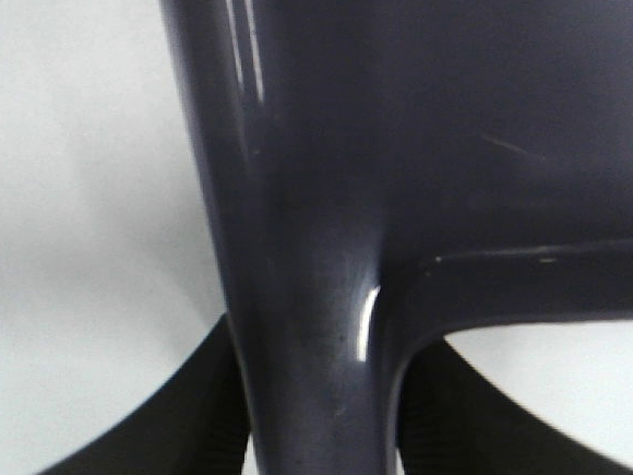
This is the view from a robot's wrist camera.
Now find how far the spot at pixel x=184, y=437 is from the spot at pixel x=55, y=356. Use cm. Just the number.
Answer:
10
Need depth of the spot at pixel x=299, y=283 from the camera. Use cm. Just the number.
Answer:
12
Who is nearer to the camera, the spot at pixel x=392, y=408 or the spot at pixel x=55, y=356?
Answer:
spot at pixel x=392, y=408
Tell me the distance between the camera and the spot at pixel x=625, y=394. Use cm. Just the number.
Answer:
16
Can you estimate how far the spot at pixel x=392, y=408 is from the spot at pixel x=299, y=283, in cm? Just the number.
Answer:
3
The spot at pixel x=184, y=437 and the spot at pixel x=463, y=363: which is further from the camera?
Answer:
spot at pixel x=463, y=363
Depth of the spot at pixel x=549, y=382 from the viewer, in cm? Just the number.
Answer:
16
